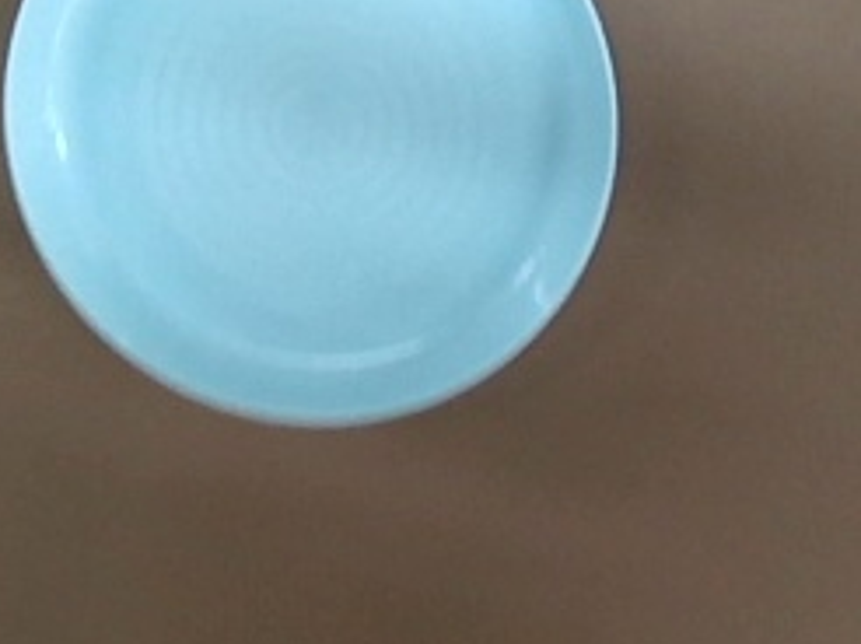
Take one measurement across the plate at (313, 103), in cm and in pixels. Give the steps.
Real size ~ 18.6 cm
Edge pixels: (5, 117), (614, 117)
Apparent size = 614 - 5 = 609 px
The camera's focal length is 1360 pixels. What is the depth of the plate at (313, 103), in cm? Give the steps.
Distance = focal length * real size / apparent size = 1360 * 18.6 / 609 = 41.5 cm
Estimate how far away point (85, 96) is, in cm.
41.8
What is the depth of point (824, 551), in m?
0.47
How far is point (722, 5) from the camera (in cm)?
41.3
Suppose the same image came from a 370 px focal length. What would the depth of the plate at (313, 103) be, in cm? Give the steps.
Distance = focal length * real size / apparent size = 370 * 18.6 / 609 = 11.3 cm
